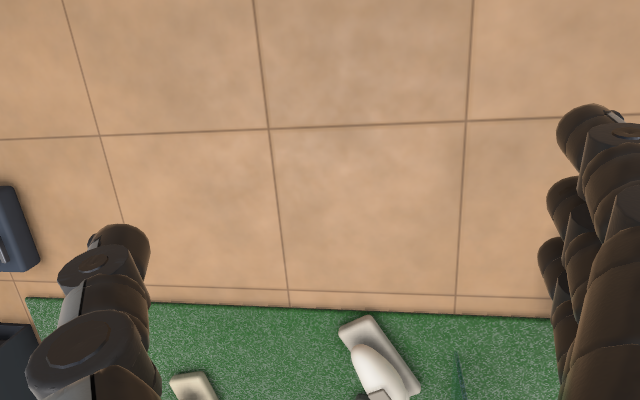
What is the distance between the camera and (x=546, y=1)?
21.65 inches

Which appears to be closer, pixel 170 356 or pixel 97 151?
pixel 97 151

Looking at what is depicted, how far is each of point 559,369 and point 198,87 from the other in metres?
0.671

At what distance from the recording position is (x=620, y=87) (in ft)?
1.883

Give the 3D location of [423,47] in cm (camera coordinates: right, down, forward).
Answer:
(15.3, -22.6, 59.6)

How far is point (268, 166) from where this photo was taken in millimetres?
707

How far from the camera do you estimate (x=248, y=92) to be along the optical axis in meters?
0.664

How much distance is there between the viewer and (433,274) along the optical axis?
2.408 feet

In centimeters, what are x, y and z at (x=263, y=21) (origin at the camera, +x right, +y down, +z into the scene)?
(-8.7, -27.4, 61.9)

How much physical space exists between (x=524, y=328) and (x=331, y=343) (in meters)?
0.363

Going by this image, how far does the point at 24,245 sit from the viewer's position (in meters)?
0.830

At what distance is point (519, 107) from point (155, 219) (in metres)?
0.671

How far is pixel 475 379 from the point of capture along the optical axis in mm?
792

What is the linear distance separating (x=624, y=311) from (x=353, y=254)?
0.700m

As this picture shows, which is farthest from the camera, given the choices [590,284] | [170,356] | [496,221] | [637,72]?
[170,356]

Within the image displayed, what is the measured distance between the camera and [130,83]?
0.691 meters

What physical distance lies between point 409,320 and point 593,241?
0.710m

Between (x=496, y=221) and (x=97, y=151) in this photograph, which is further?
(x=97, y=151)

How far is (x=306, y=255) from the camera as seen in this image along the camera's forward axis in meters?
0.763

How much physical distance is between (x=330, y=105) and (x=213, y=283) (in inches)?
17.14

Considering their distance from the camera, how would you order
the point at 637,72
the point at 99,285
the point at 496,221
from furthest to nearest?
the point at 496,221 → the point at 637,72 → the point at 99,285

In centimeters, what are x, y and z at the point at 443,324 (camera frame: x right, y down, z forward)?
(23.2, 23.4, 75.7)
